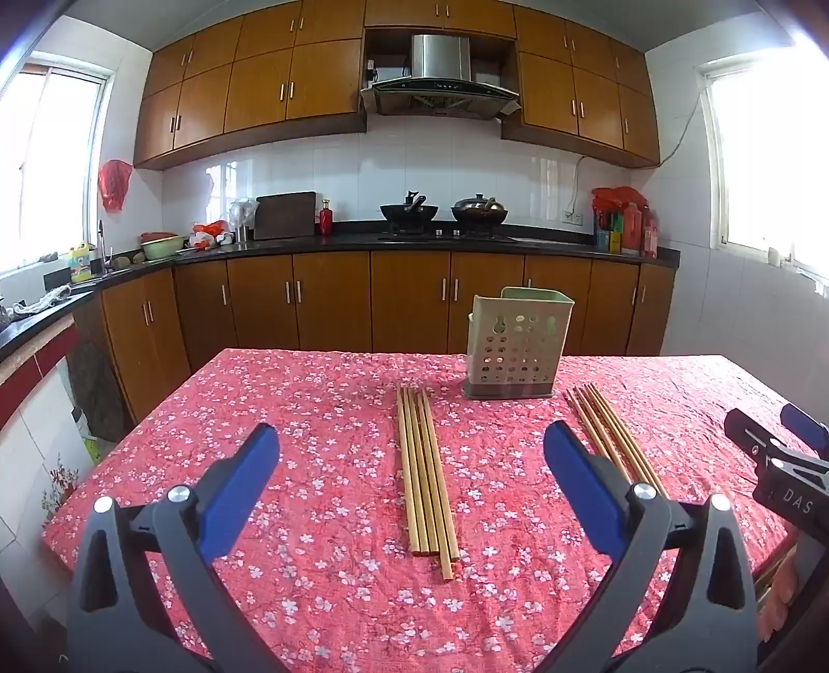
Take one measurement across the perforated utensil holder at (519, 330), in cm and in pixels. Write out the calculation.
Physical size: about 16.0 cm
Edges: (514, 399), (523, 288)
Size in pixels = sqrt((523 - 514)^2 + (399 - 288)^2) = 111 px
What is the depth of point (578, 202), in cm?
196.3
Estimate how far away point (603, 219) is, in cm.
188.1
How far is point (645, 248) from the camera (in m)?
1.646
